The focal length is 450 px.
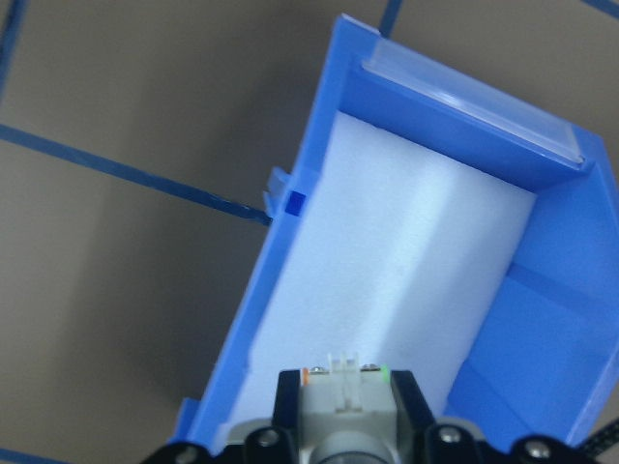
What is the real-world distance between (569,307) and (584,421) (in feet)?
0.225

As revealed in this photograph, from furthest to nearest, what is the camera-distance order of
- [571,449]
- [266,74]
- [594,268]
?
[266,74], [594,268], [571,449]

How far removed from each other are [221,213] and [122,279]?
89mm

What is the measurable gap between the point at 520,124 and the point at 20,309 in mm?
374

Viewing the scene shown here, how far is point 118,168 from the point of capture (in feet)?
1.040

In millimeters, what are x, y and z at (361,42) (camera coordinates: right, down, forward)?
(30, -117, 276)

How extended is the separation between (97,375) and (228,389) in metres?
0.167

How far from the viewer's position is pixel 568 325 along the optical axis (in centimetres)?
28.4

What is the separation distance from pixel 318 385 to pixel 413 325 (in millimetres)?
224

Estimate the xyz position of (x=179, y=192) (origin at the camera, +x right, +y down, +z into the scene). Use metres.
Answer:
(-0.098, -0.028, 0.326)

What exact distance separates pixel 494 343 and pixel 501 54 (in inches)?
8.62

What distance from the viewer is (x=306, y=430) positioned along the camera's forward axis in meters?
0.138

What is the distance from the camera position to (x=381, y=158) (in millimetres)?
336

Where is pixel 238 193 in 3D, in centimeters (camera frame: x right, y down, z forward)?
(-5.6, -2.8, 33.2)

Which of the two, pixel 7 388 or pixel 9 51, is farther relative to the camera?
pixel 7 388

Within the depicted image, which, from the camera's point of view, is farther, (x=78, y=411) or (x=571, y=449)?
(x=78, y=411)

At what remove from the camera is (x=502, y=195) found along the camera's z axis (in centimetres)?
35.2

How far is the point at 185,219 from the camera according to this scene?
12.99 inches

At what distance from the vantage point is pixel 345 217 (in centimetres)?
33.6

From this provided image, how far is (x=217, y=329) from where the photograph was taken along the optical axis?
1.143 ft

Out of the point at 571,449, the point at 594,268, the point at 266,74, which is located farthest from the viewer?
the point at 266,74

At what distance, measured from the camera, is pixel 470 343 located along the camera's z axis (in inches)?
14.34

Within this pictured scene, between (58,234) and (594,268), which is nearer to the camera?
(594,268)
